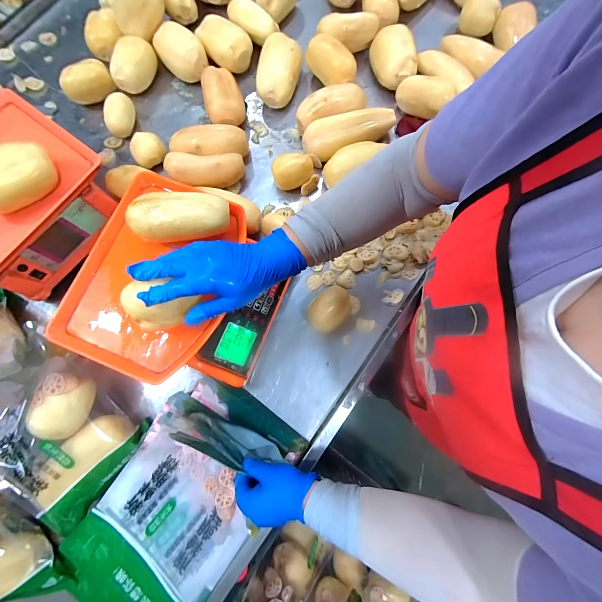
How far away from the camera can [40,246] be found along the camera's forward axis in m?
0.499

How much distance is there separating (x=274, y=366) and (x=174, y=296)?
10.19 inches

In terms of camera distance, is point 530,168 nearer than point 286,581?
Yes

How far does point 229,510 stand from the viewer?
1.491 ft

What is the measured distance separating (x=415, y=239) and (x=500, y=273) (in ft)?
1.195

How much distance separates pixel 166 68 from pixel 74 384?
676mm

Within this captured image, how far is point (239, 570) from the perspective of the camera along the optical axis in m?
0.448

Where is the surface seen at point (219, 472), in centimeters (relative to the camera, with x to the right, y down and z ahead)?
(-13.0, 27.3, 47.0)

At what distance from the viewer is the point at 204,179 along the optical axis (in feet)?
1.785

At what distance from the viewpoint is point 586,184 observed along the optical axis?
0.543 ft

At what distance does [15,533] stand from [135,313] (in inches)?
16.71

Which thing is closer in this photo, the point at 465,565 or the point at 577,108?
the point at 577,108

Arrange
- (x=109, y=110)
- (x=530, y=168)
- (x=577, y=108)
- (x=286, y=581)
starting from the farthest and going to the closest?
(x=109, y=110) → (x=286, y=581) → (x=530, y=168) → (x=577, y=108)

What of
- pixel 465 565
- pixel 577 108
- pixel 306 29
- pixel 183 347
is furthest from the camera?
pixel 306 29

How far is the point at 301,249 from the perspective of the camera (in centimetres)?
35.0

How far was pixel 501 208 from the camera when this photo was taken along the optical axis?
21.0cm

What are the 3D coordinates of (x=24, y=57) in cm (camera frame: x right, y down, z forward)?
(-64.6, -56.9, 67.7)

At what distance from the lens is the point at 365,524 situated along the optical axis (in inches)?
13.18

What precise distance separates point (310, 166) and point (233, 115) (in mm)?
205

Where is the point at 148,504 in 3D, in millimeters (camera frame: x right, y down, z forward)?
(-237, 315, 460)

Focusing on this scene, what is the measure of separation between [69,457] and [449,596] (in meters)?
0.506

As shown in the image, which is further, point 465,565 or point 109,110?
point 109,110

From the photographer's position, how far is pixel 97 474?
0.445 m
